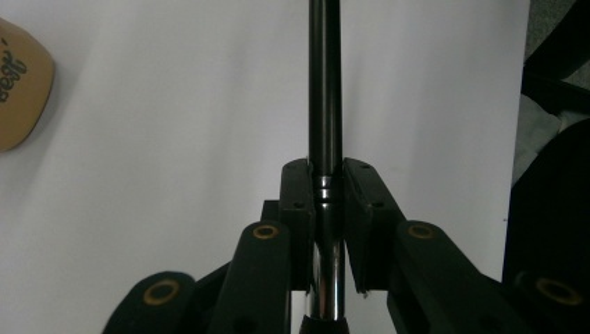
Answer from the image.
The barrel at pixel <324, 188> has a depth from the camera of 8.8 centimeters.
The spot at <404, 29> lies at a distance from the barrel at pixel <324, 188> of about 17.2 centimeters.
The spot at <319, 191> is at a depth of 8.9 centimeters.
